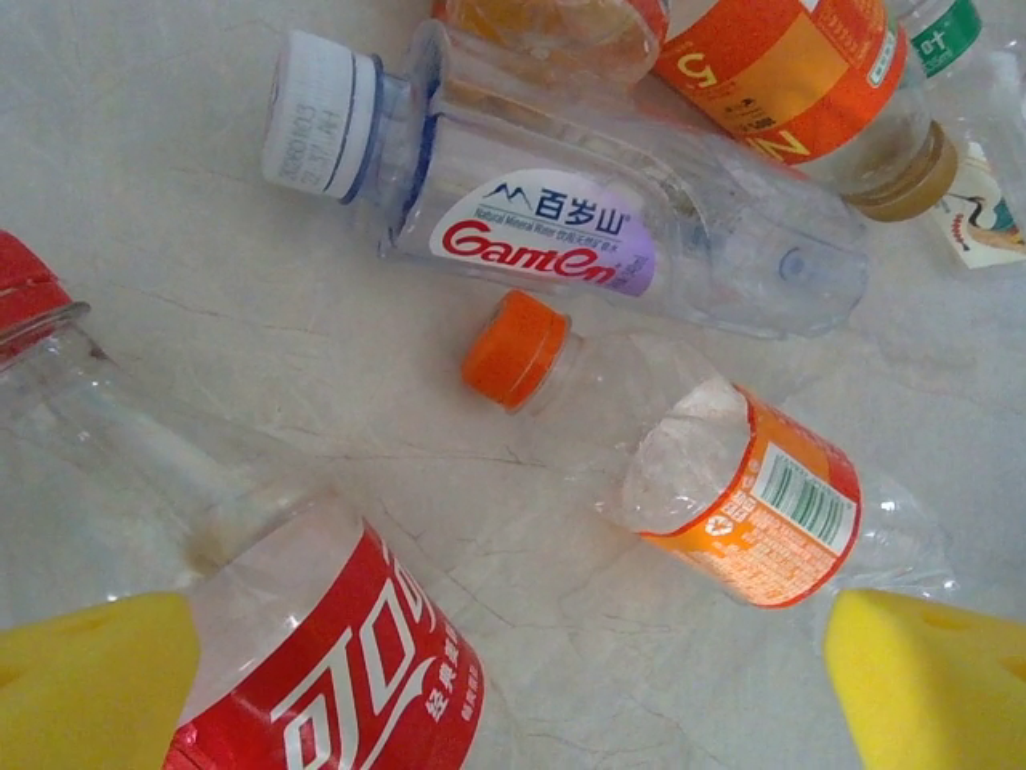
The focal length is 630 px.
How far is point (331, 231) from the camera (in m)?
0.168
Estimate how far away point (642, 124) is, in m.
0.161
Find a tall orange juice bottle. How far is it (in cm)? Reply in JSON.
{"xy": [611, 39], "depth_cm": 15.0}
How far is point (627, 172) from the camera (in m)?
0.151
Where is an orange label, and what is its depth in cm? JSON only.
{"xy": [778, 533], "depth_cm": 16.3}
